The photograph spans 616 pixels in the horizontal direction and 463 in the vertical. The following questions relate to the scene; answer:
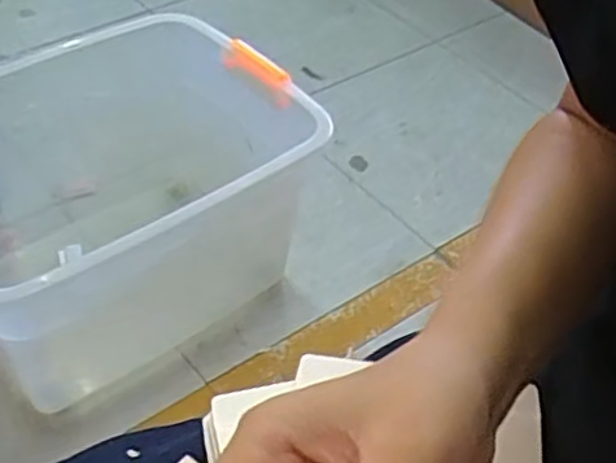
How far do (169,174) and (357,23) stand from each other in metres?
0.617

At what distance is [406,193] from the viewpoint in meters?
1.381

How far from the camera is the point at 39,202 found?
4.183 ft

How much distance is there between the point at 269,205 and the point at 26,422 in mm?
424

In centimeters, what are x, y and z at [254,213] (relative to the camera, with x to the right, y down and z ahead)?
(-6.8, -2.3, 100.1)

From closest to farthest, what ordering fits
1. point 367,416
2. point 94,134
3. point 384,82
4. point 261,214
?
point 367,416
point 261,214
point 94,134
point 384,82

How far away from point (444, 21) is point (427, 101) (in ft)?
0.947

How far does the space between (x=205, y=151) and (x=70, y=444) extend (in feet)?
1.952

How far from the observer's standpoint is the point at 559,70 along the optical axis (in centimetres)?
166.6

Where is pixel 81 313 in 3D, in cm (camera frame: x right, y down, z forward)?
(-26.0, 9.4, 89.0)

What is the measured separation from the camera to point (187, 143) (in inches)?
53.66

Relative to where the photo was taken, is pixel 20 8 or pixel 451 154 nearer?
pixel 451 154

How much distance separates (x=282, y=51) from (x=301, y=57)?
45 millimetres

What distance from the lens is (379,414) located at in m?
0.232

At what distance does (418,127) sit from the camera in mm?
1517

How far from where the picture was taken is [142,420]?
1028mm

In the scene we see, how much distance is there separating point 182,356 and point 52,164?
39.7 centimetres

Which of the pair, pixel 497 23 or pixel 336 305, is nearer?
pixel 336 305

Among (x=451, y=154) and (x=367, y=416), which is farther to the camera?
(x=451, y=154)

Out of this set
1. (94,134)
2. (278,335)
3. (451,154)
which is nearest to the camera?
(278,335)

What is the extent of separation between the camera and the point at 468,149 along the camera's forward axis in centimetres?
147.2

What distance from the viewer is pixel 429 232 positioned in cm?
131.9

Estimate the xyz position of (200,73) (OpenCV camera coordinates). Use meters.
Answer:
(-0.173, -0.253, 1.272)
